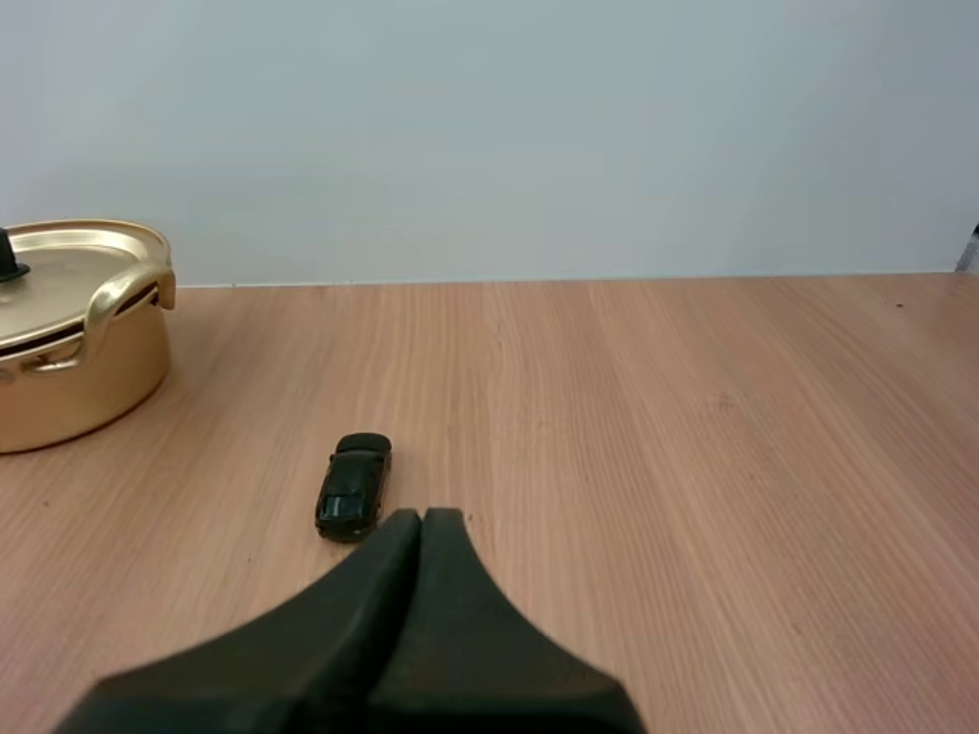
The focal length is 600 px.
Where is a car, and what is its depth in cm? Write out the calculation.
Location: (352, 483)
Edges: (324, 479), (381, 493)
Size in pixels = sqrt((381 - 324)^2 + (493 - 479)^2) = 59 px
Actual size: about 2.7 cm
Distance from the camera = focal length * actual size / size in pixels = 600 * 2.7 / 59 = 27.5 cm
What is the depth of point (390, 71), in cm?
39.3
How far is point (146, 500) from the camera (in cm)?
29.0
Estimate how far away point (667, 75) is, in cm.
40.1
